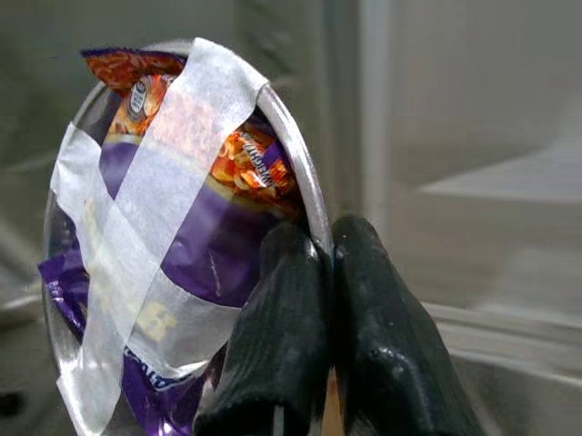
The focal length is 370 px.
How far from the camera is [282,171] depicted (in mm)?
99

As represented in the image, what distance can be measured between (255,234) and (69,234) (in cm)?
12.3

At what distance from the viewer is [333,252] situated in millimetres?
83

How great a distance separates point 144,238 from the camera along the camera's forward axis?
0.420ft

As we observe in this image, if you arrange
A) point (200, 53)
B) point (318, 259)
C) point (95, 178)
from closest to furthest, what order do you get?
point (318, 259), point (200, 53), point (95, 178)

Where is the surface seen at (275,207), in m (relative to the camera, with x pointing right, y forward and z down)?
(-0.004, 0.103, -0.001)

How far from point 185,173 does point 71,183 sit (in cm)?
8.7

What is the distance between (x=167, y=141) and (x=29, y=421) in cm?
107.2

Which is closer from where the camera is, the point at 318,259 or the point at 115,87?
the point at 318,259

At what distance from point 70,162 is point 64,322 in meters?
0.080

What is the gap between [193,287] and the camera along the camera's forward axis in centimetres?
12.0

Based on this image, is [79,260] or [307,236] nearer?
[307,236]

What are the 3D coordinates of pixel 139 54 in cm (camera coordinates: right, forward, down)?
(-4.9, 11.9, -5.1)

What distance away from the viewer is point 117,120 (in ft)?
0.443

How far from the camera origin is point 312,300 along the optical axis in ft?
0.211

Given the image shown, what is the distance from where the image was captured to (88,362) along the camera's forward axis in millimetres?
165

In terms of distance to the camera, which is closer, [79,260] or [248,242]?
[248,242]

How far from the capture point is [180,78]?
0.114 metres

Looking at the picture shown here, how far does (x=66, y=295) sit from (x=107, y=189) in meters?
0.069

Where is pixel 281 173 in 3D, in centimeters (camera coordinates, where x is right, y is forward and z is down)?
(-0.2, 9.9, -1.0)

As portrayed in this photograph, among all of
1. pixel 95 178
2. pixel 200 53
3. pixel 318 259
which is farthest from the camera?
pixel 95 178

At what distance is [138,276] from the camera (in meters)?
0.131
